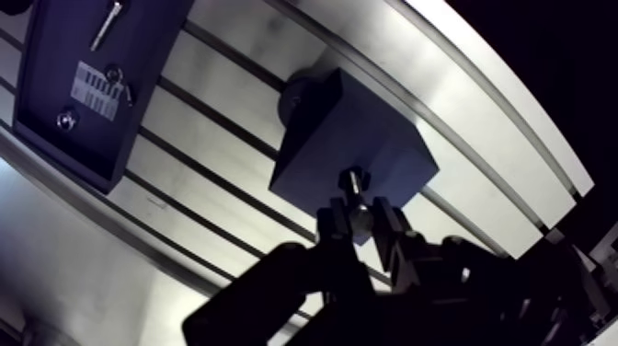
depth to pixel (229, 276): 0.364 m
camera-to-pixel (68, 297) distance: 0.407 m
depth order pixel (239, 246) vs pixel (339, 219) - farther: Pixel (239, 246)
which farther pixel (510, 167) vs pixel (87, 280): Pixel (87, 280)
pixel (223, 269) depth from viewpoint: 0.353 m
